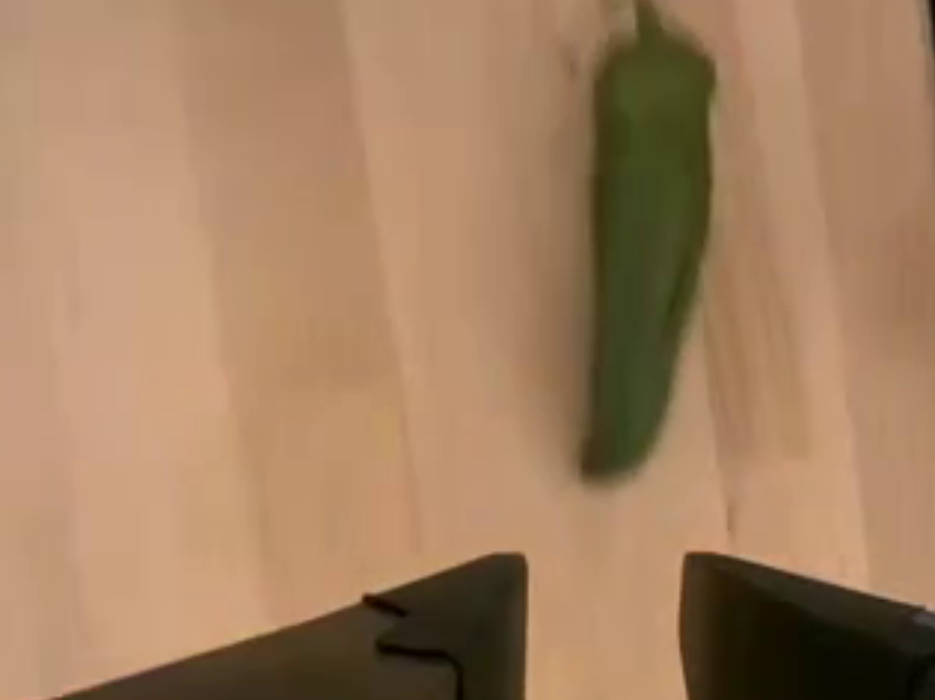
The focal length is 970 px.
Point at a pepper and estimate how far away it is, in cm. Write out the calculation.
Location: (648, 220)
Edges: (593, 226), (709, 230)
Apparent size = √((709 - 593)² + (230 - 226)²) = 116 px
Physical size ≈ 3.3 cm
Distance = focal length × physical size / apparent size = 970 × 3.3 / 116 = 27.6 cm
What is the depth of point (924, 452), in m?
0.33
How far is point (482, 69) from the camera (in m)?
0.29
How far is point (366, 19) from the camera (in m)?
0.28
